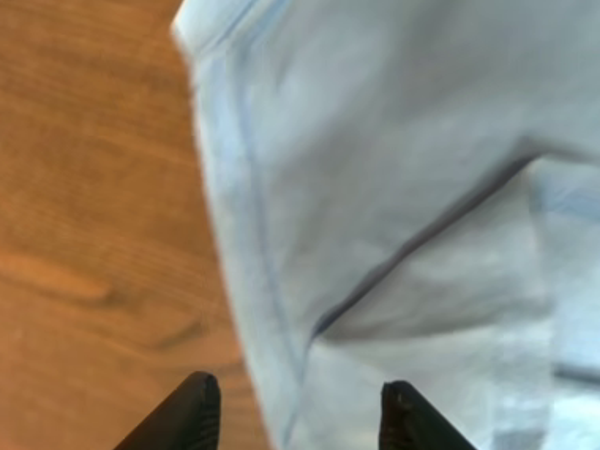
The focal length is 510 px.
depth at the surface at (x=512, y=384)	0.166 m
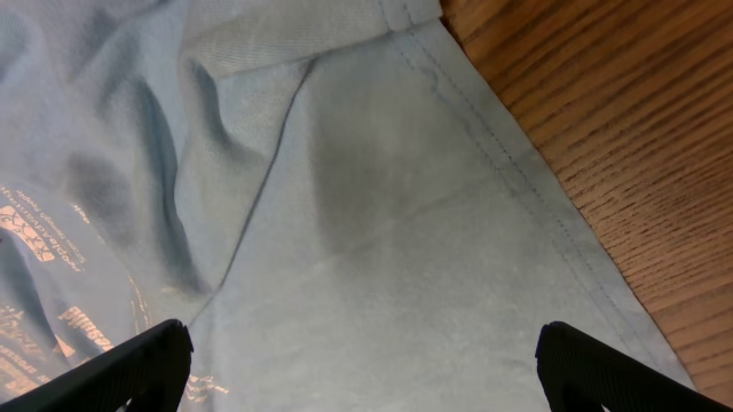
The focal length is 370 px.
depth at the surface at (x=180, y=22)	0.145 m
